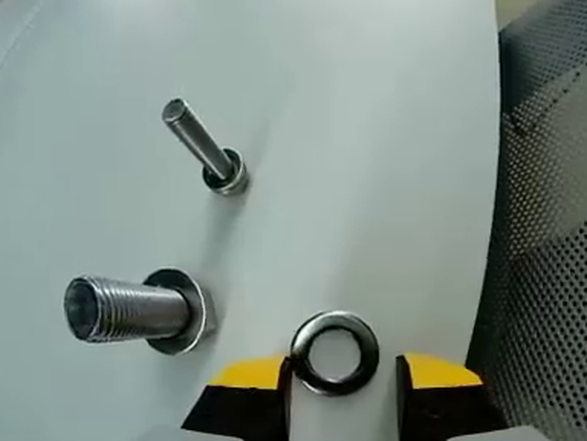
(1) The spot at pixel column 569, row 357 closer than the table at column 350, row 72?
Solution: Yes.
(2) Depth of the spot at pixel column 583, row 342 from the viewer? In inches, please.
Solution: The spot at pixel column 583, row 342 sits about 3.3 in away.
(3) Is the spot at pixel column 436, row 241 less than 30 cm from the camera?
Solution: Yes.
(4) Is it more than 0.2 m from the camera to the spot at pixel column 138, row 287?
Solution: No.
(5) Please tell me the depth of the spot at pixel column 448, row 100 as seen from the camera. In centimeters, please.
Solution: Somewhere near 14.6 cm.
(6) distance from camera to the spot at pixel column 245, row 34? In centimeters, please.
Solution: The camera is 18.0 cm from the spot at pixel column 245, row 34.
